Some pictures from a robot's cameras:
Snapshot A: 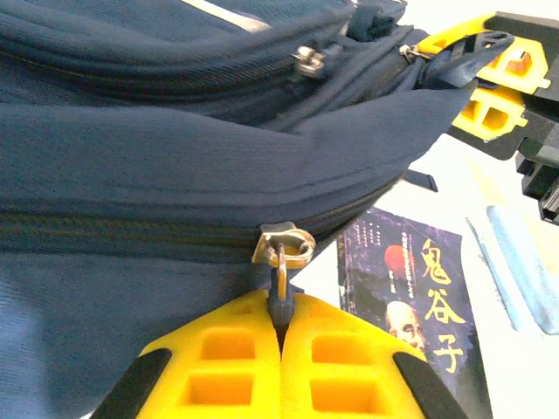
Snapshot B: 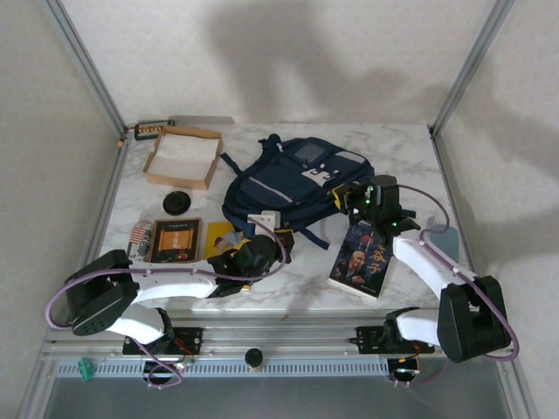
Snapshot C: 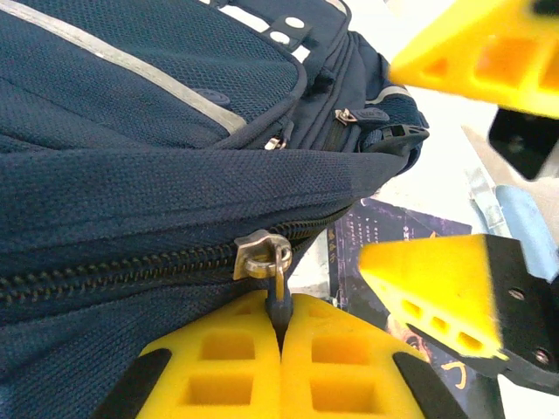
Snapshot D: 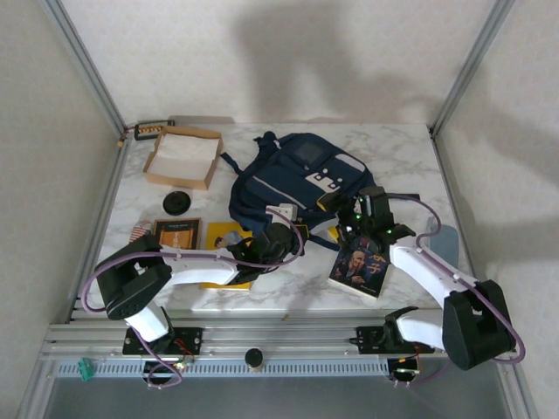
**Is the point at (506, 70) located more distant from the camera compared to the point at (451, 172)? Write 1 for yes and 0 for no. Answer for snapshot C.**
0

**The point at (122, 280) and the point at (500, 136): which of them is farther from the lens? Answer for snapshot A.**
The point at (500, 136)

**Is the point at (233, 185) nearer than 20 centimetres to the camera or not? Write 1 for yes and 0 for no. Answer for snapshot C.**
1

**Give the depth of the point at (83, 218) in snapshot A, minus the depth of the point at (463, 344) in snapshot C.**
-6.1 centimetres

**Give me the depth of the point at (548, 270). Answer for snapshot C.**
36.2 centimetres

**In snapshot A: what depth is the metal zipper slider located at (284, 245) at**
8.1 centimetres

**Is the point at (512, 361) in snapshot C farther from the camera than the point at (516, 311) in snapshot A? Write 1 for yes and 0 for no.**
0

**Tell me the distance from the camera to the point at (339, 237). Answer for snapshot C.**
26.6 centimetres

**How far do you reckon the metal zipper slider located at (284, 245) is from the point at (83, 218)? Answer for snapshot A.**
4.6 centimetres

